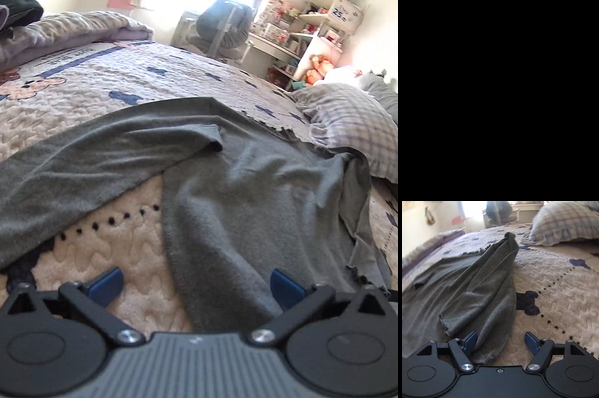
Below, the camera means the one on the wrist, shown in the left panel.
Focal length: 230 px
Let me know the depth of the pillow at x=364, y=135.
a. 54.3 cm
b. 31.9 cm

a. 54.3 cm

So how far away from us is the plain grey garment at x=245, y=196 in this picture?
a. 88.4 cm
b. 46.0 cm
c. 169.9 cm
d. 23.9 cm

d. 23.9 cm

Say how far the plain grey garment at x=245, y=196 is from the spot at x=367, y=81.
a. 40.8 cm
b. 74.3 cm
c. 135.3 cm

c. 135.3 cm

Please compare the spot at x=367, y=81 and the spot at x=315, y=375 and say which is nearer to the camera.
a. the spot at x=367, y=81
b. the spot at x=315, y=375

b. the spot at x=315, y=375

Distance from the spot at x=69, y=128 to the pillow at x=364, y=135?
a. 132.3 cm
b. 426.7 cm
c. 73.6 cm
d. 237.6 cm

c. 73.6 cm

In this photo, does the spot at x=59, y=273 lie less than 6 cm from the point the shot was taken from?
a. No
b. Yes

a. No

